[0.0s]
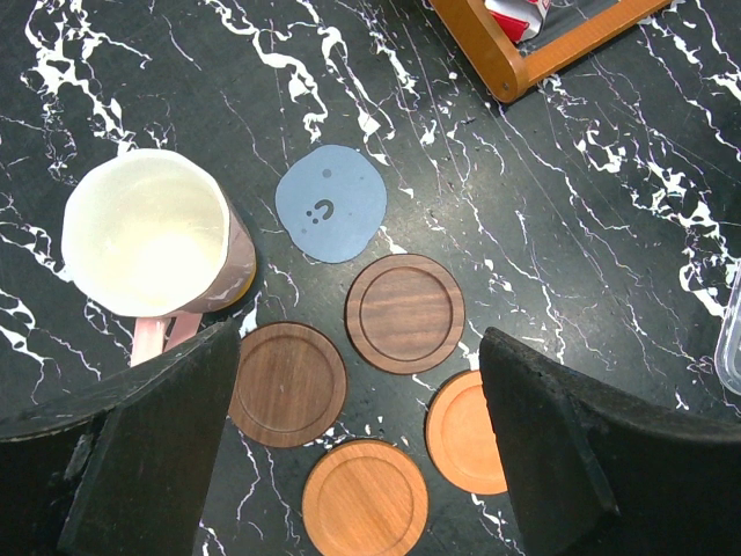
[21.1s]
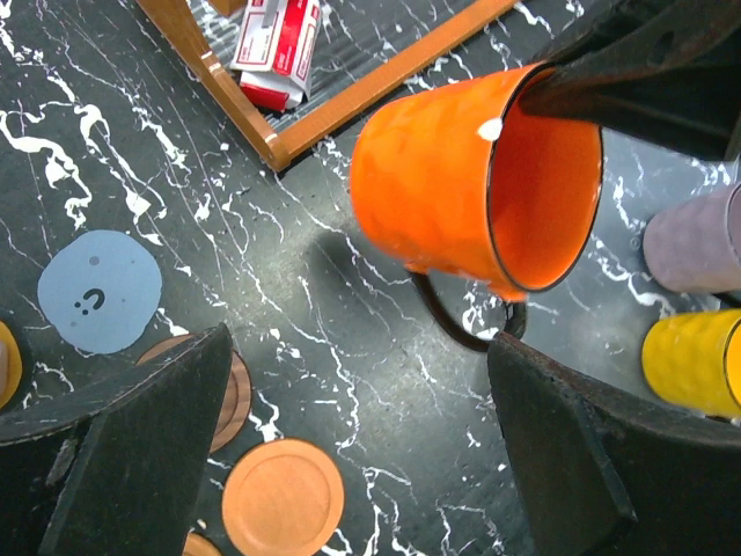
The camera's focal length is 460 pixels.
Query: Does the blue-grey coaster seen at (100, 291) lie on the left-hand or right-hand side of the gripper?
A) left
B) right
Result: A) left
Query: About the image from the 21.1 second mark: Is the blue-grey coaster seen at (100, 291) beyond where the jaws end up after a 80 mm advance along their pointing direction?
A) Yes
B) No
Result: A) Yes
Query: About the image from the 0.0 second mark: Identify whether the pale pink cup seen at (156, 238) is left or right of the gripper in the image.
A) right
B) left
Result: B) left
